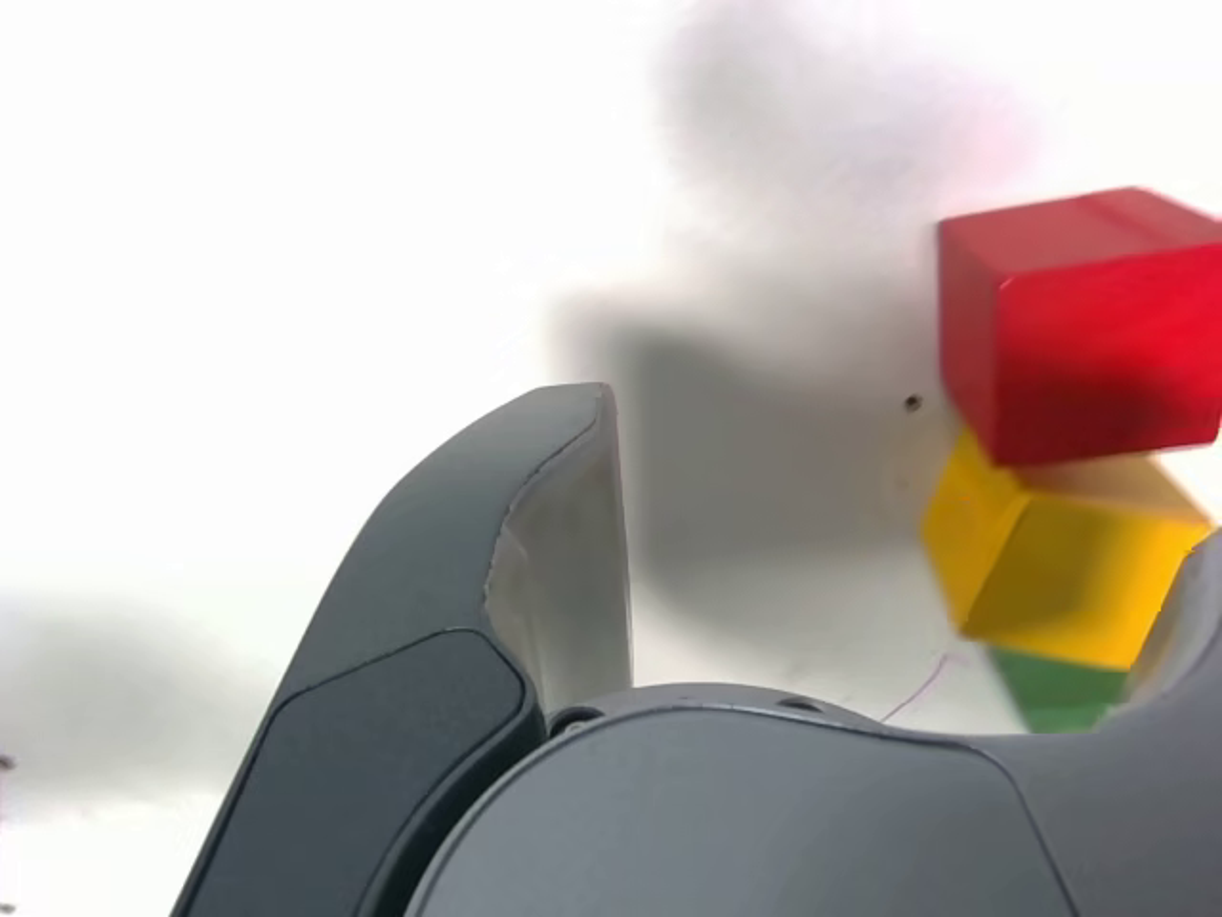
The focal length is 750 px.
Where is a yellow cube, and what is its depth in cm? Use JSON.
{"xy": [1054, 558], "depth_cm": 15.5}
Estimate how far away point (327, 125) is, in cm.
16.7
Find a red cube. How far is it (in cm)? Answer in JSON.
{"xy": [1079, 304], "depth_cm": 13.1}
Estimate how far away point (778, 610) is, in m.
0.223
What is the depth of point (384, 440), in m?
0.209
